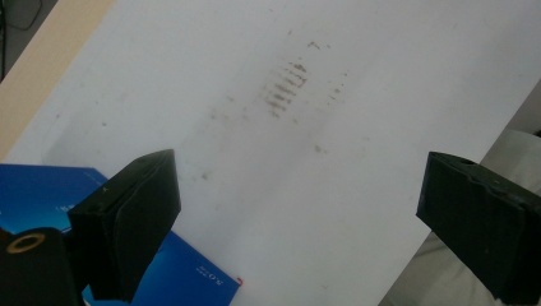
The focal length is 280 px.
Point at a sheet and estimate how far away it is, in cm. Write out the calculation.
Pixel: (357, 96)
Opposite edges: (9, 152), (486, 152)
Apparent size = 486 - 9 = 477 px
True size ~ 61.1 cm
Distance = focal length * true size / apparent size = 280 * 61.1 / 477 = 35.9 cm
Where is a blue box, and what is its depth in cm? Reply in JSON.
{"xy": [40, 191], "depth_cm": 24.8}
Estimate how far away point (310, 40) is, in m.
0.34
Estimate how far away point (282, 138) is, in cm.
34.1
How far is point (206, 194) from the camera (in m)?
0.35
